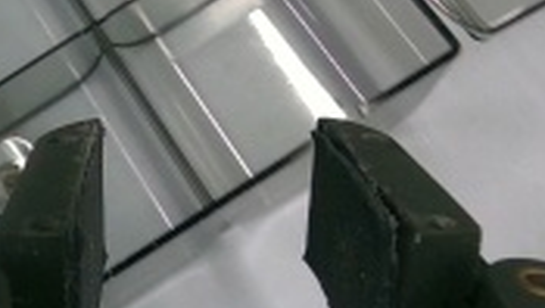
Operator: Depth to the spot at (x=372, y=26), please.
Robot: 194 mm
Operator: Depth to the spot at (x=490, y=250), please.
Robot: 181 mm
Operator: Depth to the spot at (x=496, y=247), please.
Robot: 182 mm
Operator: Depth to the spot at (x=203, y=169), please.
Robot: 184 mm
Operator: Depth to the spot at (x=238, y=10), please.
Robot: 196 mm
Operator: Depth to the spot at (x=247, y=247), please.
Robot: 180 mm
